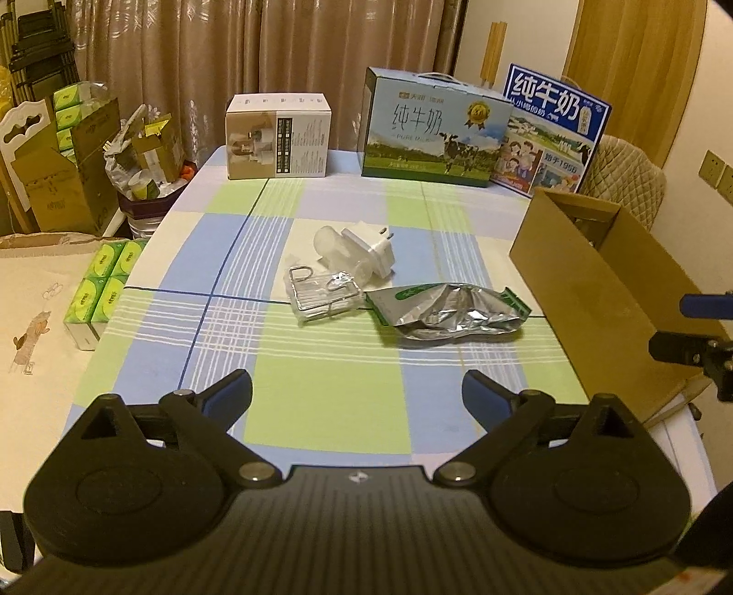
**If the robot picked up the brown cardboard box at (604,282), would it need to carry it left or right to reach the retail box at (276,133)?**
left

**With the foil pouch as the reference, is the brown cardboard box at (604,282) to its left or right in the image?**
right

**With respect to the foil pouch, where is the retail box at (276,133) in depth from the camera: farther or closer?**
farther

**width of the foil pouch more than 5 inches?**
No

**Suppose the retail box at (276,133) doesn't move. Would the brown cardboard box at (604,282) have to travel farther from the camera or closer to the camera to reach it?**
farther

